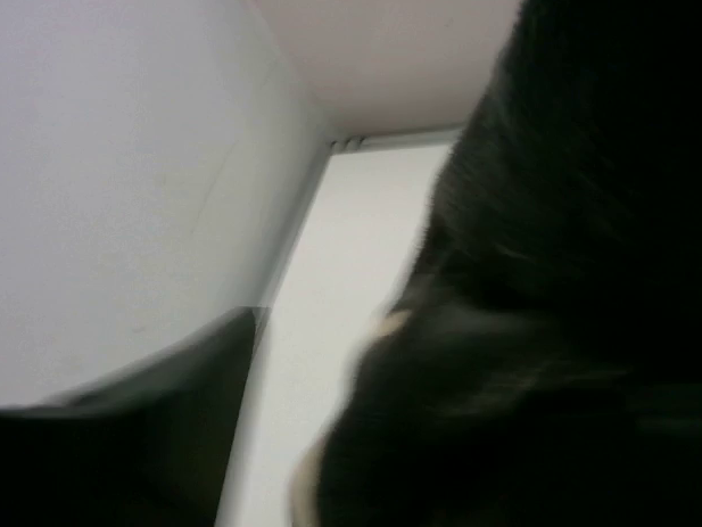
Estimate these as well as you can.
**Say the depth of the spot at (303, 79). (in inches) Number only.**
29.6

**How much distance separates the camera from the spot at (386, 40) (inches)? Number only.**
26.5

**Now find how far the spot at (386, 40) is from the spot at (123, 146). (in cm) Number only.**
41.4

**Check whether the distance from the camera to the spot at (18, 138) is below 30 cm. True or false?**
false

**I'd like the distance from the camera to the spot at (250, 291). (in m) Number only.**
0.637

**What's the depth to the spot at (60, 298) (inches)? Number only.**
16.4

